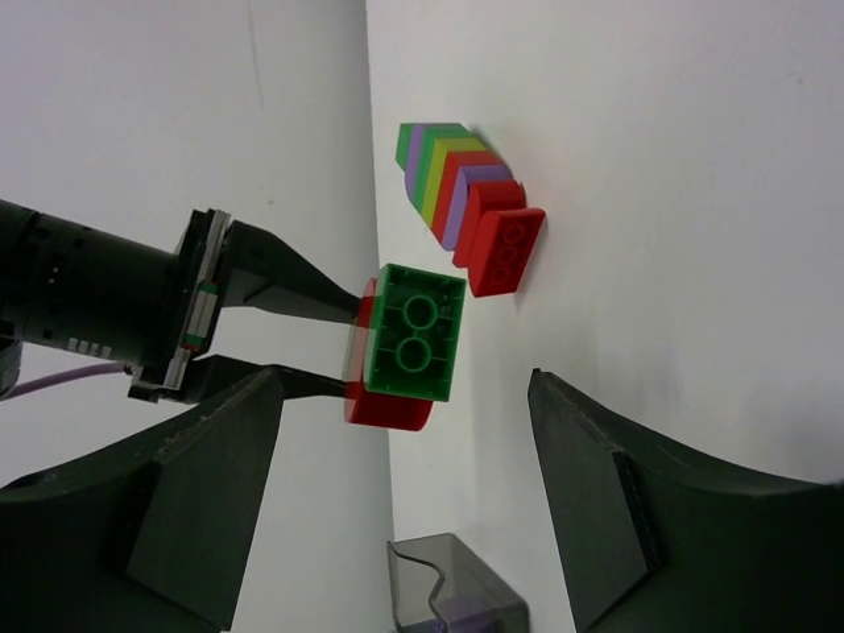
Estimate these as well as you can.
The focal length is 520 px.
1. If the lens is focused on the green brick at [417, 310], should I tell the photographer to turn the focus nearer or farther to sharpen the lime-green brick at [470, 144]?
farther
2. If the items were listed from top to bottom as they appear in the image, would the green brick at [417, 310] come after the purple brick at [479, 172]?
yes
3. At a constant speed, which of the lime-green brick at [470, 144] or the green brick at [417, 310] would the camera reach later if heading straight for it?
the lime-green brick
